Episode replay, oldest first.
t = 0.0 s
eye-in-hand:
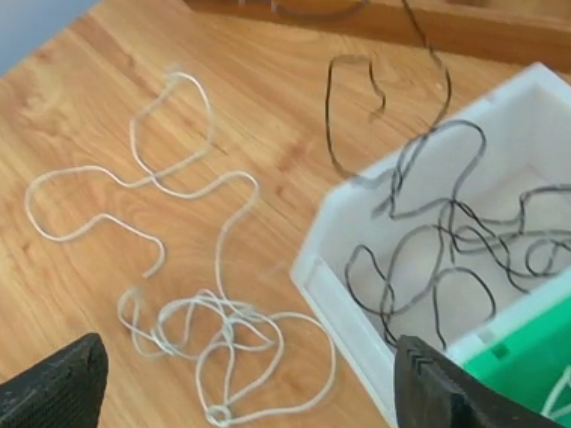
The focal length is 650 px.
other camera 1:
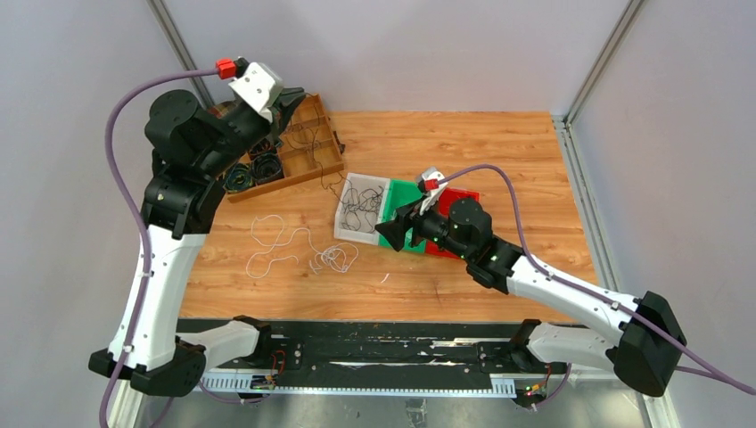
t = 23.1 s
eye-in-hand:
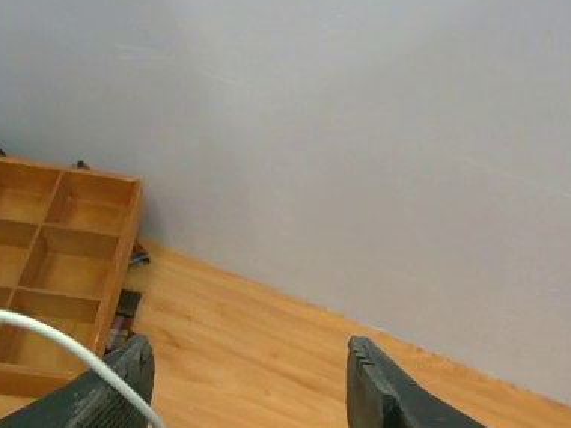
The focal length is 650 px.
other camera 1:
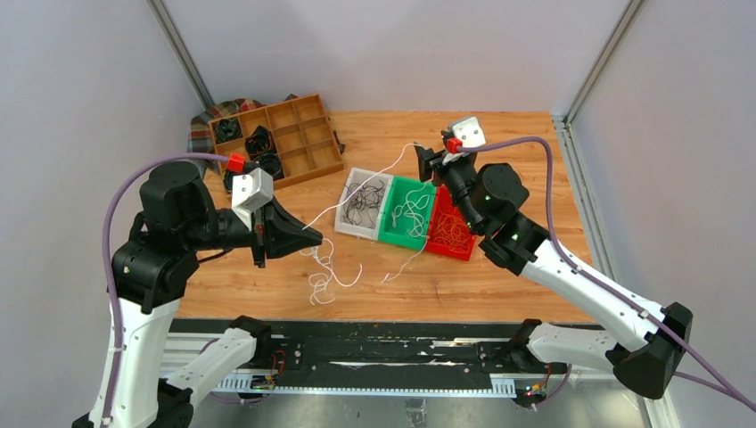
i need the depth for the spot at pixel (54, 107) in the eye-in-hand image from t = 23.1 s 75.9cm.
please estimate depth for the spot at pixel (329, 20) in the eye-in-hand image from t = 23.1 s 59.1cm.
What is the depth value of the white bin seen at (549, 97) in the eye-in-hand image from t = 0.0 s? 36.1cm.
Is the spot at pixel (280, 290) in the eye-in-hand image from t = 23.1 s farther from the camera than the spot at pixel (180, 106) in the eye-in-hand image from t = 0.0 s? Yes.
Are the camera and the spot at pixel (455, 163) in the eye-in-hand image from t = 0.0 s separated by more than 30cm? Yes.
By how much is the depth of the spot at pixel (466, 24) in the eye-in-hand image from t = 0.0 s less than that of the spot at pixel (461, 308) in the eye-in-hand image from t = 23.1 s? 21.8cm.
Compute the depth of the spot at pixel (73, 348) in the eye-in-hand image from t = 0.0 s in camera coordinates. 13.0cm.
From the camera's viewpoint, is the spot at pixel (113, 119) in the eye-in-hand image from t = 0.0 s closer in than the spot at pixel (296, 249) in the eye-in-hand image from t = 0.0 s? No.
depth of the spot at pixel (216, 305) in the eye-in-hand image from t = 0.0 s 42.9cm.
